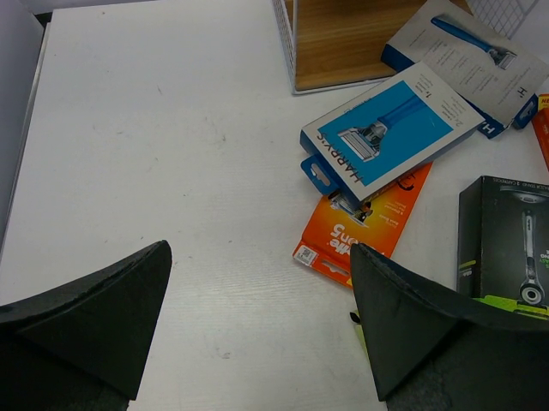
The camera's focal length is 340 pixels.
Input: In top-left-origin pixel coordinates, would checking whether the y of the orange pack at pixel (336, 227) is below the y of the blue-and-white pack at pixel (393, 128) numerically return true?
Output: no
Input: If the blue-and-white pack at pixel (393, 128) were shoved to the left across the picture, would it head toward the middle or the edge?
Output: the middle
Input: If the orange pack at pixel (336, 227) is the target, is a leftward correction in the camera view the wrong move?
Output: yes
